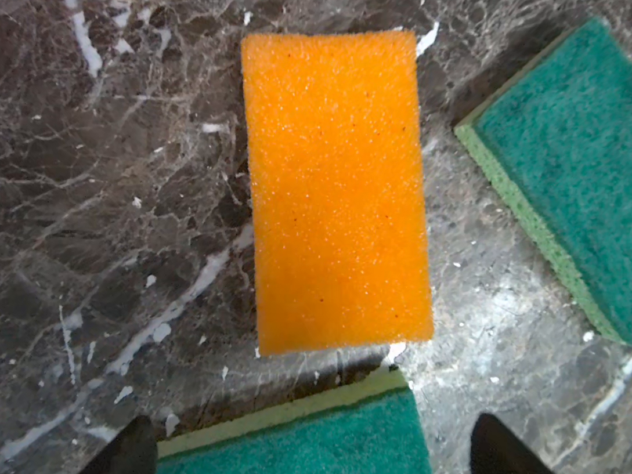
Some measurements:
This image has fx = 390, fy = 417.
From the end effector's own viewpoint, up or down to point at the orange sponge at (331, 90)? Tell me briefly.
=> Camera frame says up.
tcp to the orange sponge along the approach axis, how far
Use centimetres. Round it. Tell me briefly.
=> Approx. 10 centimetres.
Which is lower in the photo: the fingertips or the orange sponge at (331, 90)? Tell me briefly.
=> In the photo, the fingertips appear lower than the orange sponge at (331, 90).
